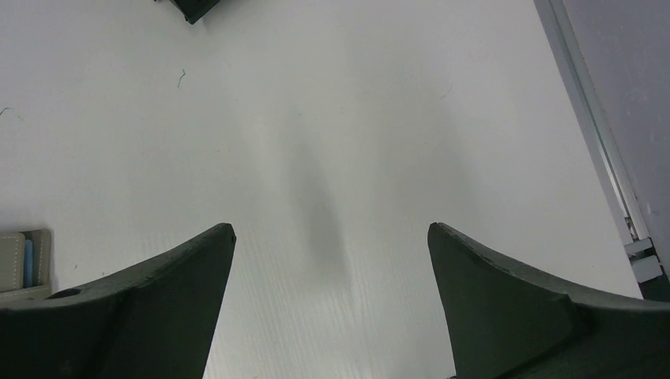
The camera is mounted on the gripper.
Estimate the distance from the camera to the surface at (350, 342).
A) 540 mm
B) 281 mm
B

Tell me how far it is between the surface at (86, 142) and the surface at (350, 342).
A) 458 mm
B) 159 mm
C) 777 mm
D) 270 mm
D

distance camera the surface at (533, 96)
A) 338 mm
B) 150 mm
C) 225 mm
A

Compute the depth of the surface at (95, 194) in camera coordinates.
A) 146 mm
B) 269 mm
C) 497 mm
B

The surface at (120, 306) and the surface at (356, 362): which of them is farther from the lens?
A) the surface at (356, 362)
B) the surface at (120, 306)
A

How far into the scene is the surface at (332, 180), counting from the camera?
A) 207 mm
B) 100 mm
C) 144 mm
D) 298 mm
D

distance from camera to the surface at (86, 142)?
A) 474 mm
B) 820 mm
C) 159 mm
D) 274 mm
D

